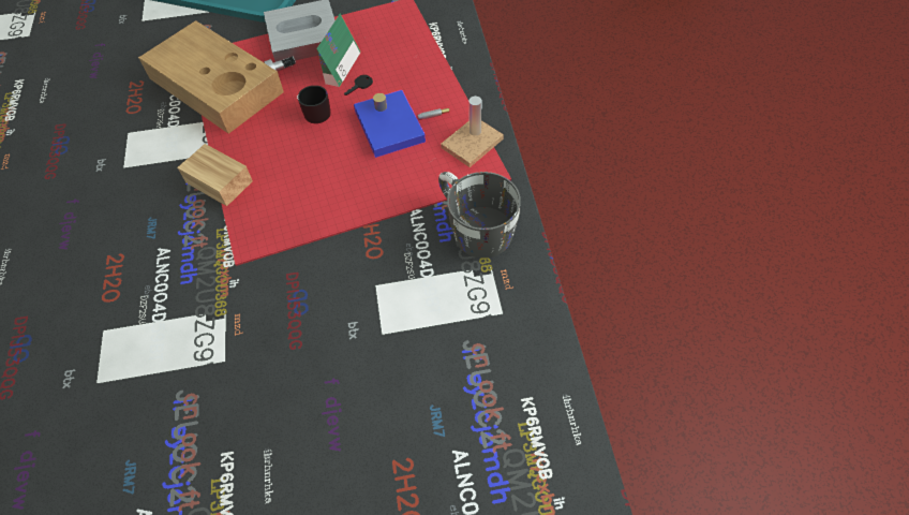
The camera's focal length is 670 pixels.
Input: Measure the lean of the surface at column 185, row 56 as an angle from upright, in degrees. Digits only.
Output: 90
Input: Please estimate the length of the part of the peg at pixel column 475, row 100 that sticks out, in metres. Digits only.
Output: 0.051
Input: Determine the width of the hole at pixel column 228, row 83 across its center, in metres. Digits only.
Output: 0.043
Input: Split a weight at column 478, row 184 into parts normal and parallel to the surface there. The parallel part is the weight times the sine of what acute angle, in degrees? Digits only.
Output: 87
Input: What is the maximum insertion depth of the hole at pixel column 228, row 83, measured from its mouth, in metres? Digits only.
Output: 0.015
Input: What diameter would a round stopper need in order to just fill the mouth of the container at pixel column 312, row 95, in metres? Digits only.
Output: 0.034
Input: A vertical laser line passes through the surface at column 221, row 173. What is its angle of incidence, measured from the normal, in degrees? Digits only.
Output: 0
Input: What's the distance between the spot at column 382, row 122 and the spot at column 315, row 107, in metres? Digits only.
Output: 0.083
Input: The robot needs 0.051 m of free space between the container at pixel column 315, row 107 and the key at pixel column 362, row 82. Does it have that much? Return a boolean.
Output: false
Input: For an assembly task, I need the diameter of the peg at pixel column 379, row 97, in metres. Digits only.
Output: 0.015
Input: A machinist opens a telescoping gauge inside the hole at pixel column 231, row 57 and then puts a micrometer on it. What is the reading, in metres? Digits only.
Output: 0.018
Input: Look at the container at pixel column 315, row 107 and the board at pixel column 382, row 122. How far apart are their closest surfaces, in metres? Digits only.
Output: 0.030
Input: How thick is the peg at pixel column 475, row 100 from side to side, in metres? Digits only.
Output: 0.015
